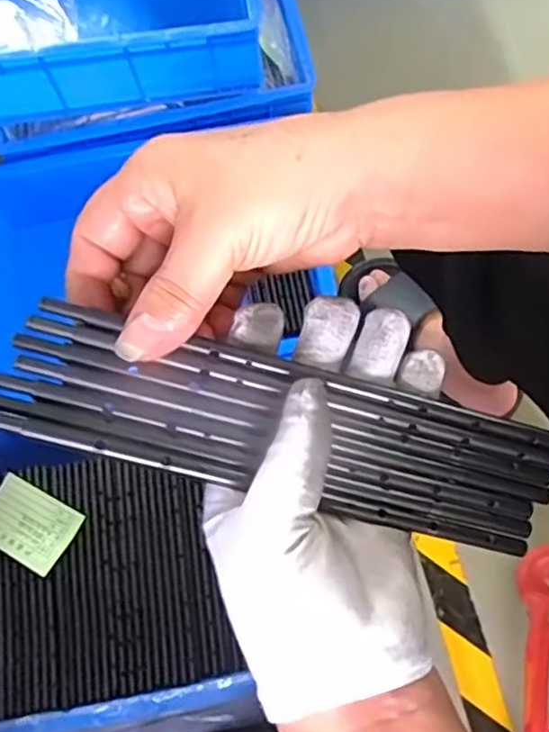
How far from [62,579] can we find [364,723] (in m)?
0.491

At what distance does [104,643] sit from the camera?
2.100ft

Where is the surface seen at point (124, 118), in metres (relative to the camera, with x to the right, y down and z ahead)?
(-0.183, -0.306, 0.847)

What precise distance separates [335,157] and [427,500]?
0.142m

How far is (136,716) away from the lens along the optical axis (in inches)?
24.00

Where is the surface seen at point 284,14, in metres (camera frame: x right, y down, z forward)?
(0.015, -0.468, 0.894)

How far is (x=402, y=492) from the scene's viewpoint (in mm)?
274

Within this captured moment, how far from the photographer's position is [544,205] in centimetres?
27.0

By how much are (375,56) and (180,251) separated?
41.65 inches

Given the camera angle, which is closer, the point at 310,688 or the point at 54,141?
the point at 310,688

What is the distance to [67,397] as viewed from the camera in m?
0.252

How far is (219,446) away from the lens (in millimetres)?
259

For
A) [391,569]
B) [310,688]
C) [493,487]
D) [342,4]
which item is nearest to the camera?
[310,688]

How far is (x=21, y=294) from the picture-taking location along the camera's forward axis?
81.1 cm

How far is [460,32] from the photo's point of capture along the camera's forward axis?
1.116 m

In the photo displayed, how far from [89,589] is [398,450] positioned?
1.552ft

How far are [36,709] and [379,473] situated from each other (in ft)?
1.649

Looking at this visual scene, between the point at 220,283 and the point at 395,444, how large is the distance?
97 mm

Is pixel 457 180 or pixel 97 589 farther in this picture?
pixel 97 589

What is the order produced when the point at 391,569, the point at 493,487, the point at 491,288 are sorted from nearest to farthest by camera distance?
the point at 391,569
the point at 493,487
the point at 491,288

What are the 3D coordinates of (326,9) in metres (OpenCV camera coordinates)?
(0.087, -0.589, 1.103)

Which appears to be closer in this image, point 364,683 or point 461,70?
point 364,683

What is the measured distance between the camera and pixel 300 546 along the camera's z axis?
22.6cm
